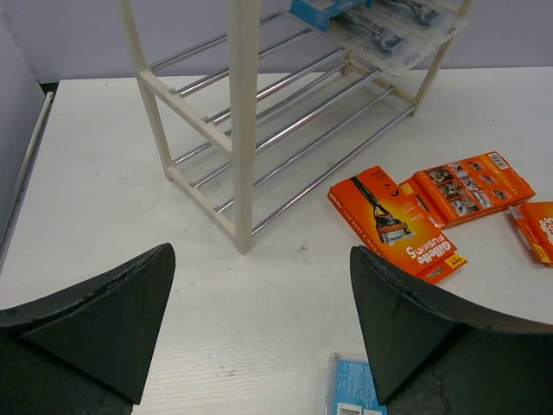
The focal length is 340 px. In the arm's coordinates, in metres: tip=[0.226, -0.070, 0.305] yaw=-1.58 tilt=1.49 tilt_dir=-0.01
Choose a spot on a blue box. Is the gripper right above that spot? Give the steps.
Blue box: pixel (321, 16)
Going straight down, the gripper lands at: (252, 370)
Gap right in the picture ≈ 0.065 m
Gap up in the picture ≈ 0.391 m
Picture right, in the arm's axes = (cos(yaw), sin(yaw)) = (cos(-1.58), sin(-1.58)) = (-0.009, -1.000)
Picture up, in the arm's axes = (-sin(yaw), cos(yaw)) = (1.000, -0.009)
Move = gap right · picture right + gap up · picture up = 0.065 · (-0.009, -1.000) + 0.391 · (1.000, -0.009) = (0.390, -0.069) m
Target = tip + move = (0.226, -0.070) + (0.390, -0.069) = (0.616, -0.139) m
Length of the move = √(0.390² + (-0.069)²) = 0.396 m
Lined up (within 0.02 m)? 0.396 ≥ 0.02, so no
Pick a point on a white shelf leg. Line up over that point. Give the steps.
White shelf leg: pixel (238, 35)
Going straight down, the gripper lands at: (252, 370)
Gap right in the picture ≈ -0.021 m
Gap up in the picture ≈ 0.142 m
Picture right, in the arm's axes = (cos(yaw), sin(yaw)) = (cos(-1.58), sin(-1.58)) = (-0.009, -1.000)
Picture up, in the arm's axes = (-sin(yaw), cos(yaw)) = (1.000, -0.009)
Move = gap right · picture right + gap up · picture up = -0.021 · (-0.009, -1.000) + 0.142 · (1.000, -0.009) = (0.142, 0.020) m
Target = tip + move = (0.226, -0.070) + (0.142, 0.020) = (0.368, -0.050) m
Length of the move = √(0.142² + 0.020²) = 0.143 m
Lined up to begin with (within 0.02 m)? 0.143 ≥ 0.02, so no
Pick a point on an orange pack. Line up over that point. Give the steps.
Orange pack: pixel (386, 218)
Going straight down, the gripper lands at: (252, 370)
Gap right in the picture ≈ 0.182 m
Gap up in the picture ≈ 0.203 m
Picture right, in the arm's axes = (cos(yaw), sin(yaw)) = (cos(-1.58), sin(-1.58)) = (-0.009, -1.000)
Picture up, in the arm's axes = (-sin(yaw), cos(yaw)) = (1.000, -0.009)
Move = gap right · picture right + gap up · picture up = 0.182 · (-0.009, -1.000) + 0.203 · (1.000, -0.009) = (0.201, -0.184) m
Target = tip + move = (0.226, -0.070) + (0.201, -0.184) = (0.427, -0.254) m
Length of the move = √(0.201² + (-0.184)²) = 0.273 m
Lined up to begin with (within 0.02 m)? 0.273 ≥ 0.02, so no
